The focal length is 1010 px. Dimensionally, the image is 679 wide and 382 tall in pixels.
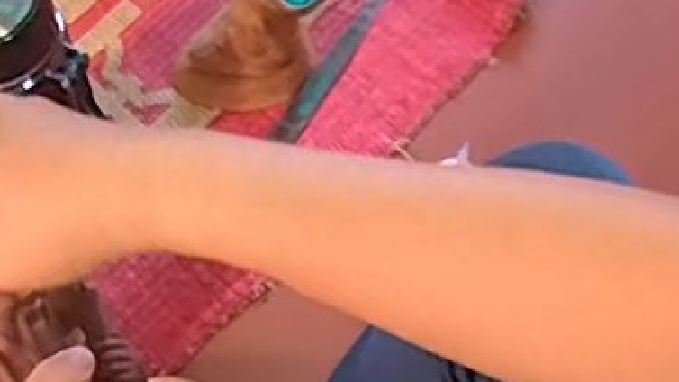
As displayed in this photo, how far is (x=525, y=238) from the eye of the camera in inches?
12.79

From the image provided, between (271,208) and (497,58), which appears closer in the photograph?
(271,208)

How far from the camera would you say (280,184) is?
1.099 feet

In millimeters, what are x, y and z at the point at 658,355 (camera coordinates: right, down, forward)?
(97, 50, 324)

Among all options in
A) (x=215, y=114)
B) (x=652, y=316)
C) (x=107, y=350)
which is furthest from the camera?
(x=215, y=114)

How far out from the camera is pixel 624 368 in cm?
33.2

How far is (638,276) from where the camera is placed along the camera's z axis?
0.317 meters

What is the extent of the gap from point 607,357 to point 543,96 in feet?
1.803

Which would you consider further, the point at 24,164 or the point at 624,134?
the point at 624,134

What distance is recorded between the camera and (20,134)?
349 mm

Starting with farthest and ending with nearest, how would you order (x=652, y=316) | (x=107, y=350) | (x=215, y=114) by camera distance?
(x=215, y=114)
(x=107, y=350)
(x=652, y=316)

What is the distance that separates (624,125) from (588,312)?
562 mm

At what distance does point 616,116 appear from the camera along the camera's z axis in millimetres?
859

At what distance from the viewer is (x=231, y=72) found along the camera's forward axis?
781 millimetres

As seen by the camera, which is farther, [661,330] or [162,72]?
[162,72]

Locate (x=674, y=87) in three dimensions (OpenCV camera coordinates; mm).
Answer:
(279, -87, 872)

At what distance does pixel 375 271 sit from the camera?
0.340 m

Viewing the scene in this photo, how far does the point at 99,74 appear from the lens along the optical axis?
82.1 centimetres

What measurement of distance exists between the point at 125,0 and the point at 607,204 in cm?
61.8

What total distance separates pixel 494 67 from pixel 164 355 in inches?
14.31

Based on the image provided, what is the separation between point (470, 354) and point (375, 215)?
61mm

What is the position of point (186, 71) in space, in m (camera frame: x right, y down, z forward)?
(-0.123, -0.096, 0.803)

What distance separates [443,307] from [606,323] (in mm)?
51
